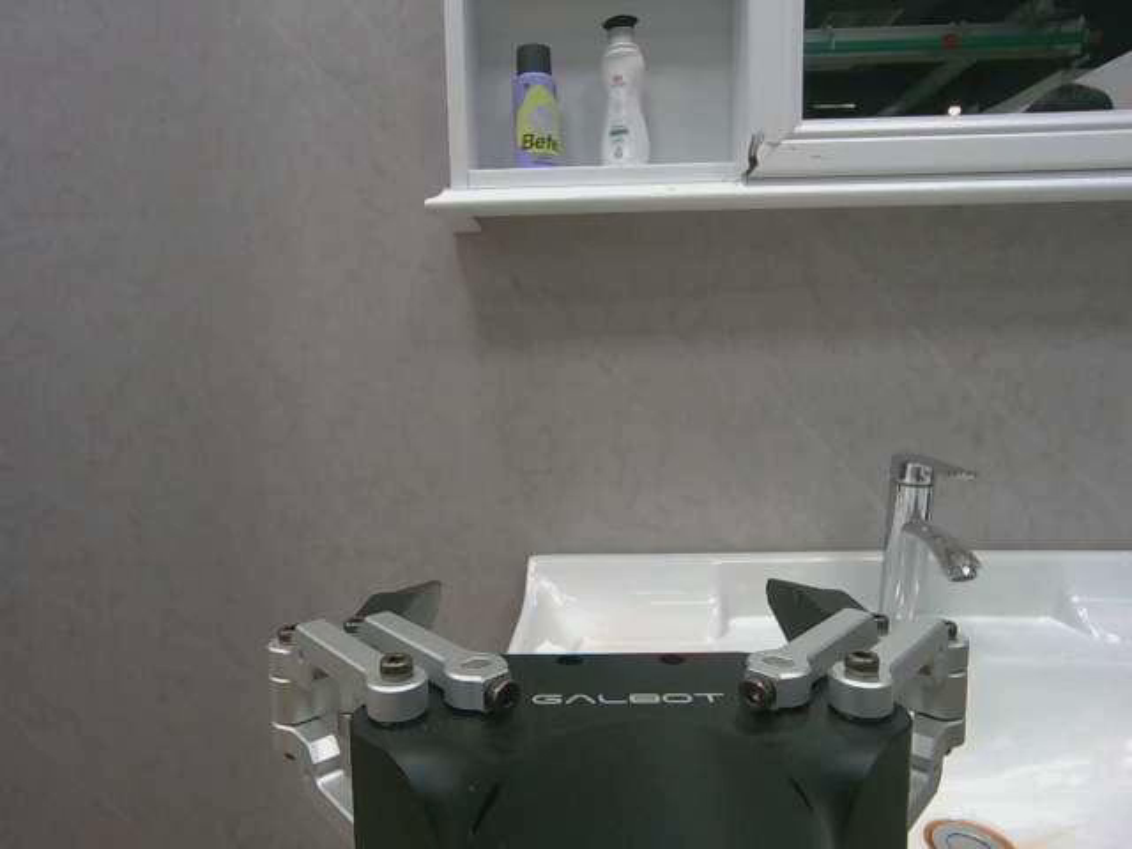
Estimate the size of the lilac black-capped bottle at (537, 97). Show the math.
True size: about 12.0 cm
Edges: (537, 45), (537, 167)
Apparent size = 167 - 45 = 122 px
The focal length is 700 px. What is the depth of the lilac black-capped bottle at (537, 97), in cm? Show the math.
Distance = focal length * true size / apparent size = 700 * 12.0 / 122 = 68.9 cm
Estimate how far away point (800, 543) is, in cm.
78.2
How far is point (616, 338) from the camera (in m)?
0.758
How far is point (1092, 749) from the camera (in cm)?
64.8
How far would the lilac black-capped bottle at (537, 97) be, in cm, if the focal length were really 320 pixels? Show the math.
Distance = focal length * true size / apparent size = 320 * 12.0 / 122 = 31.5 cm
